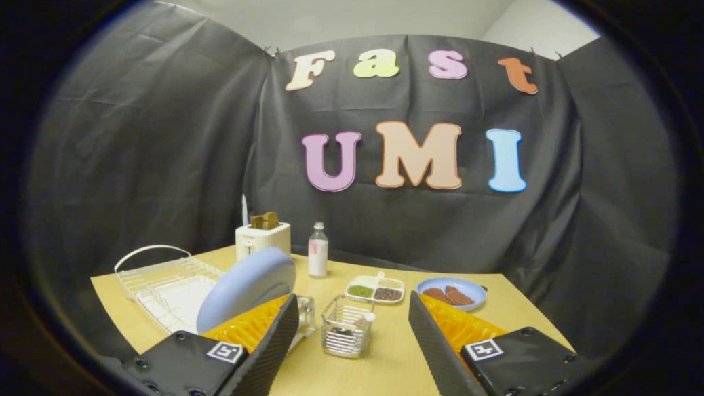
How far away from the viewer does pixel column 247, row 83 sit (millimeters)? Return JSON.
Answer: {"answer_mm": 982}
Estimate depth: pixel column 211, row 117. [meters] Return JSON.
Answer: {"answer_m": 0.841}
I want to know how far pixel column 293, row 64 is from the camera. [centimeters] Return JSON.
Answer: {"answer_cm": 110.0}
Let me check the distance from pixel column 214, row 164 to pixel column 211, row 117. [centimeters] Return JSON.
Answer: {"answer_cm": 26.5}
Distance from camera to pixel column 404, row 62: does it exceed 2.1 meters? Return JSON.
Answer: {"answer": false}
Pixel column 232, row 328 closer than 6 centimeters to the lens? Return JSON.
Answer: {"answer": false}
